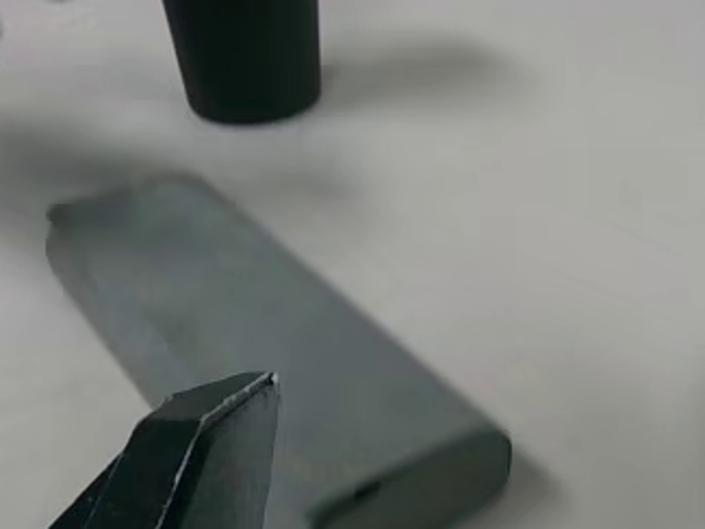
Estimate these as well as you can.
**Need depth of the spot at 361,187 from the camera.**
Approx. 0.304 metres.

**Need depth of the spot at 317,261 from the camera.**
Approx. 0.271 metres.

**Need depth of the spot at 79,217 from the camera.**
Approx. 0.248 metres.

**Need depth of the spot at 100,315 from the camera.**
Approx. 0.232 metres.

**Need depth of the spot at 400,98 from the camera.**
Approx. 0.366 metres.

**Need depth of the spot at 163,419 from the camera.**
Approx. 0.078 metres.

